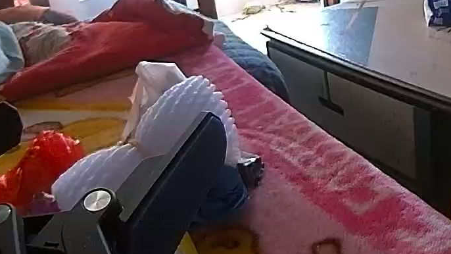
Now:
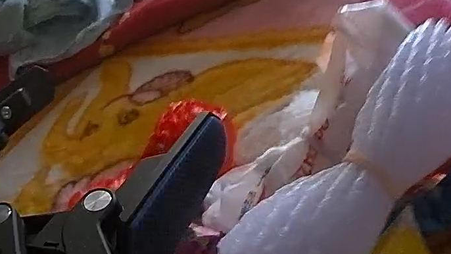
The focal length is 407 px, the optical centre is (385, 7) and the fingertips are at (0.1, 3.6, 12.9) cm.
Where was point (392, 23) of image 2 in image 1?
[172, 76]
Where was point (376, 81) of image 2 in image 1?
[152, 105]
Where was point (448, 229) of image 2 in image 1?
[210, 224]
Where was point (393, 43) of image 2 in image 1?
[170, 86]
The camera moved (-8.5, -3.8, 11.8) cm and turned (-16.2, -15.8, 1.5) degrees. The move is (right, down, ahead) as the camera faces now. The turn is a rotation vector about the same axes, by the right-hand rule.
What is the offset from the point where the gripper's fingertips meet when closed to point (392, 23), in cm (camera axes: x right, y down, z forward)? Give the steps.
Same point in image 1: (172, 76)
Lens distortion: too large to triangulate
Depth by eye ≈ 20.6 cm
Right of the camera = (x − centre x) × depth / focal length = (392 − 385) × 20.6 / 407 = 0.4 cm
Down from the camera = (y − centre y) × depth / focal length = (23 − 7) × 20.6 / 407 = 0.8 cm
From the fingertips = (right, down, depth) − fingertips = (0.4, 0.8, 20.6) − (0.1, 3.6, 12.9) = (0.3, -2.8, 7.7) cm
Between the fingers? no
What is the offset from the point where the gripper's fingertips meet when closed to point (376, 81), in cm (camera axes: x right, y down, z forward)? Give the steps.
Same point in image 1: (152, 105)
Lens distortion: too large to triangulate
Depth by eye ≈ 17.7 cm
Right of the camera = (x − centre x) × depth / focal length = (376 − 385) × 17.7 / 407 = -0.4 cm
Down from the camera = (y − centre y) × depth / focal length = (81 − 7) × 17.7 / 407 = 3.2 cm
From the fingertips = (right, down, depth) − fingertips = (-0.4, 3.2, 17.7) − (0.1, 3.6, 12.9) = (-0.5, -0.4, 4.8) cm
Between the fingers? no
